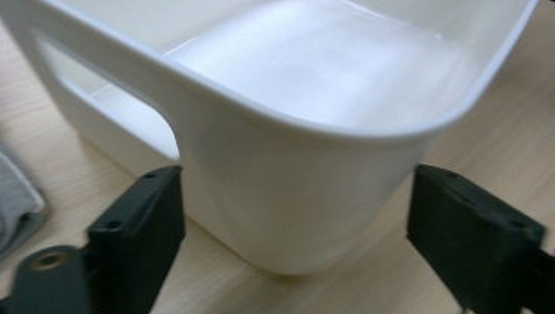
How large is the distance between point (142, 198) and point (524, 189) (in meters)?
0.209

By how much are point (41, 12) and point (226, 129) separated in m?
0.071

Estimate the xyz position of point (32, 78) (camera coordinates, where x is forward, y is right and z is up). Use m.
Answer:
(0.208, -0.162, 0.052)

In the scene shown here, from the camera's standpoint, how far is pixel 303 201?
7.8cm

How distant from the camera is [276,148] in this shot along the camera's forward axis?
0.066 meters

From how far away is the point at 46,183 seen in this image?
0.520 feet

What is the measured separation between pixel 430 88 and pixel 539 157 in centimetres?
7.9

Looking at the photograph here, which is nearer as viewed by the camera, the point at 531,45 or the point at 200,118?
the point at 200,118

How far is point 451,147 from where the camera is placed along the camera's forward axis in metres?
0.205

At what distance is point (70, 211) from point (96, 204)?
11 mm

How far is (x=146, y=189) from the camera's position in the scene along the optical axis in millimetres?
78

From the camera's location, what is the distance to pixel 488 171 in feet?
0.641

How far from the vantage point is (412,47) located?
267 millimetres

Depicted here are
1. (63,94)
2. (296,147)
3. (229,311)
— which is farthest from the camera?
(63,94)

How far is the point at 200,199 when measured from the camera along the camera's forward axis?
0.373 ft

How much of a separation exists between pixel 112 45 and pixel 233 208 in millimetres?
54

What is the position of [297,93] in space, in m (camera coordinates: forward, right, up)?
(0.218, 0.013, 0.042)

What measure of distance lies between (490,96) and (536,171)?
0.070 m

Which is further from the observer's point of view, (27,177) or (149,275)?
(27,177)

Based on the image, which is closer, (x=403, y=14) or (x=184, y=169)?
(x=184, y=169)

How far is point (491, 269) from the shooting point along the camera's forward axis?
0.220 ft

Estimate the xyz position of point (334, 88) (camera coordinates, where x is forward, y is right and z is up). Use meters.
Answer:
(0.224, 0.039, 0.047)

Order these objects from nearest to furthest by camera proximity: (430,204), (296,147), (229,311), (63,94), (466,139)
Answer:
(296,147)
(430,204)
(229,311)
(63,94)
(466,139)
